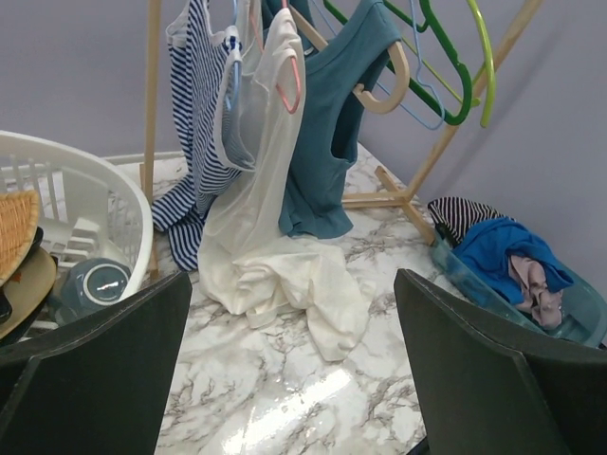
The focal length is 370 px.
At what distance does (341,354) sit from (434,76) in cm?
71.5

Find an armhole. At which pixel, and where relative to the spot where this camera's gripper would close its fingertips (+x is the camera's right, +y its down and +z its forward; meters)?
(349, 129), offset (0.070, -0.168, 0.392)

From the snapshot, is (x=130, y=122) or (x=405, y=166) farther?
(x=405, y=166)

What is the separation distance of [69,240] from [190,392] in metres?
0.283

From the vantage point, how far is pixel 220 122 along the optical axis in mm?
408

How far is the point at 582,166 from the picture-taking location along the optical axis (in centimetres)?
74.4

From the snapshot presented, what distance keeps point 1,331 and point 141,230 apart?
17.9 centimetres

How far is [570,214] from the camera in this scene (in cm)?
78.0

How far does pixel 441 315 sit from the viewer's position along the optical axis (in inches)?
3.84

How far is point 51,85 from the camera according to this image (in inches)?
24.47

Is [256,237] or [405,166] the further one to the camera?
[405,166]

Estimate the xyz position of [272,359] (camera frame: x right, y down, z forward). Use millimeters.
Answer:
(-49, 189, 548)

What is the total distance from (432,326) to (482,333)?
24 mm

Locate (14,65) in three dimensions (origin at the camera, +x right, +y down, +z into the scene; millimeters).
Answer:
(-457, -261, 577)

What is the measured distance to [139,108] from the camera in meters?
0.732

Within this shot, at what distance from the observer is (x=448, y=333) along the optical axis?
9.4 centimetres

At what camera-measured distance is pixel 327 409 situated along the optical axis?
51.9 cm

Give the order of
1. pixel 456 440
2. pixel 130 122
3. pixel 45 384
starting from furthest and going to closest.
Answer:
pixel 130 122
pixel 456 440
pixel 45 384
